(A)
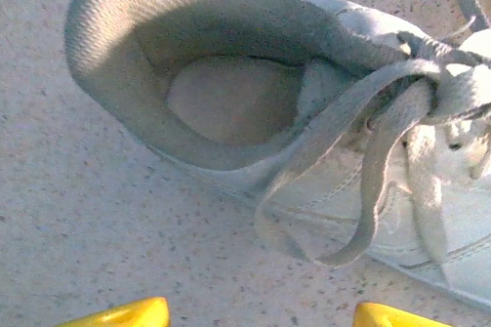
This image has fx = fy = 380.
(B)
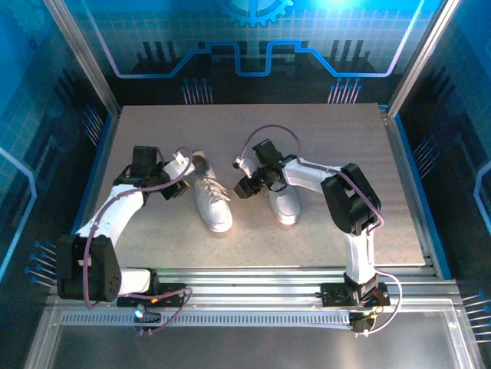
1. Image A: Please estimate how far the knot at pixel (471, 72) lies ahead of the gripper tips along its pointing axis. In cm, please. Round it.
3cm
